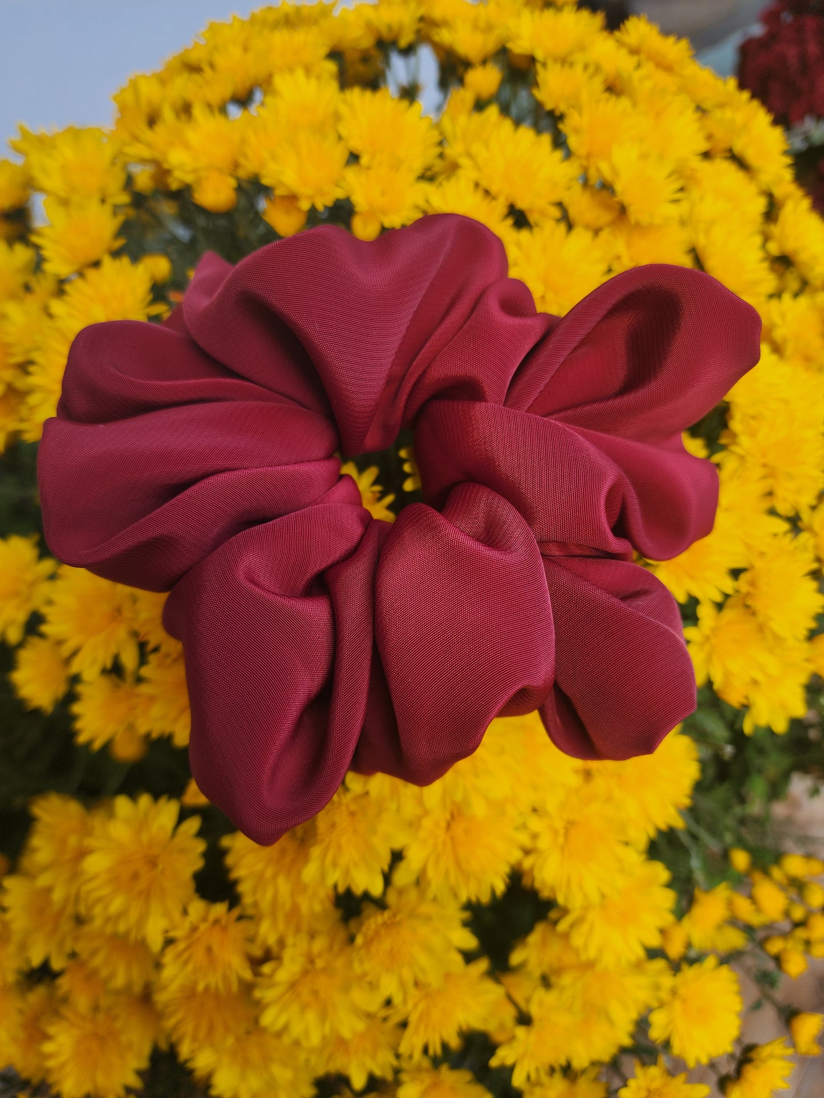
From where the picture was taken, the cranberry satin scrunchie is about 15.0 cm away.
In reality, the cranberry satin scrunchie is 12.3 cm wide.
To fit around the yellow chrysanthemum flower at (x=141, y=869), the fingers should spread 3.4 cm.
